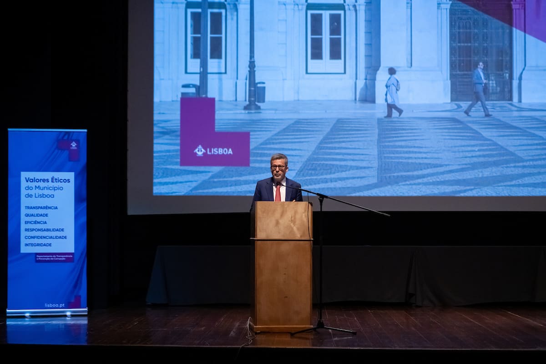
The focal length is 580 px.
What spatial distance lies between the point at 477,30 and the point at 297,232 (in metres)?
3.58

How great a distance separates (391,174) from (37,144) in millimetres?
3719

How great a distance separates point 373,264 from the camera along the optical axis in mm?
6273

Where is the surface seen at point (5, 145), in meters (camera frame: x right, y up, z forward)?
(-2.64, 0.36, 5.71)

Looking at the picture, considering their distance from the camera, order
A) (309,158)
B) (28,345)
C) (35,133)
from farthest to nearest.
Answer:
(309,158) > (35,133) > (28,345)

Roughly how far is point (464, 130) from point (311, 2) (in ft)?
7.41

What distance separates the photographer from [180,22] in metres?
6.59

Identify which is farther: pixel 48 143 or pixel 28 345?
pixel 48 143

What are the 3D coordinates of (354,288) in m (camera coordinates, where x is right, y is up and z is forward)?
(0.88, -1.15, 6.29)

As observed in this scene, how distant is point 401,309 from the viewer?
609 centimetres

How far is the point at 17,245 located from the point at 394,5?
15.4ft

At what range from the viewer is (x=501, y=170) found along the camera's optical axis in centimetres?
647

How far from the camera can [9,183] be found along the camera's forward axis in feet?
18.2

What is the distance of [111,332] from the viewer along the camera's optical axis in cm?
467

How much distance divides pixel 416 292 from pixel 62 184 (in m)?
3.82

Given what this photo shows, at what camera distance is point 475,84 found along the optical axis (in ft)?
21.5

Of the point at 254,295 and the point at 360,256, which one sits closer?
the point at 254,295

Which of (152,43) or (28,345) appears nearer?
(28,345)

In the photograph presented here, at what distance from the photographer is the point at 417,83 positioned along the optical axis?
6555mm

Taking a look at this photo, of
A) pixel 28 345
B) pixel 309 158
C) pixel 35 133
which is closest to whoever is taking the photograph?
pixel 28 345

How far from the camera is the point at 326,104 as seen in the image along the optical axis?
21.7 feet

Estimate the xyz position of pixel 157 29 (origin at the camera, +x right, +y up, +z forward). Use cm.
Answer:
(-131, 174, 659)

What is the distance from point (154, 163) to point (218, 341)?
113 inches
